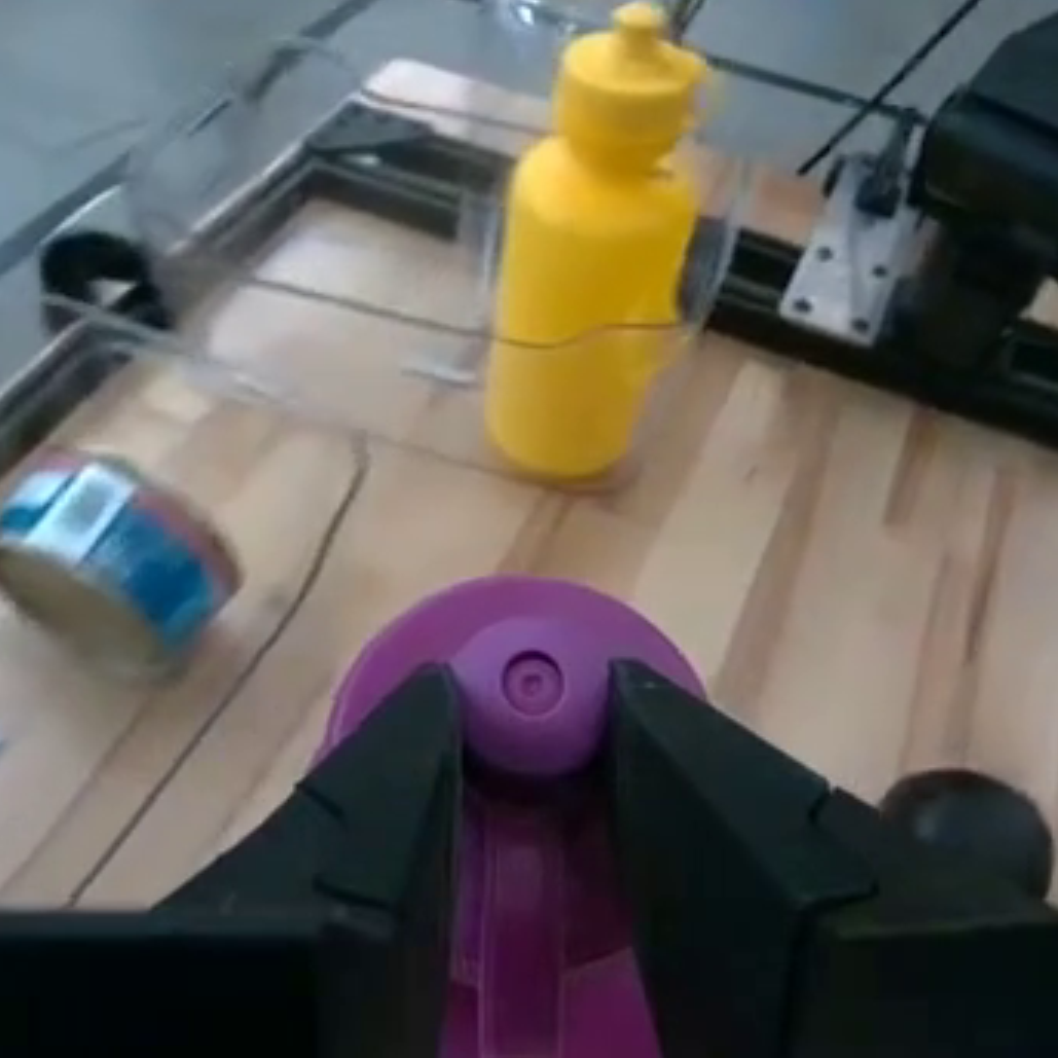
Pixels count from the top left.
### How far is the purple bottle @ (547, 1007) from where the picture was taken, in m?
Its depth is about 0.099 m.

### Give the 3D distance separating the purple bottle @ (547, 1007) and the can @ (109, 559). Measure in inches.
Roughly 10.0 in in a straight line.

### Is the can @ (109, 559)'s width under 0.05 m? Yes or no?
no

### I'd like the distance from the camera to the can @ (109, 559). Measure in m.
Depth: 0.321 m.

